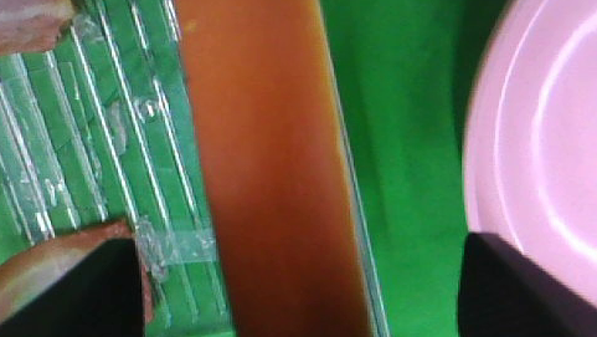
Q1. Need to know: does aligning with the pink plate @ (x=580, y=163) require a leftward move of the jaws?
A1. Nope.

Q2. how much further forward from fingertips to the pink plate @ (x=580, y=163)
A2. 90 mm.

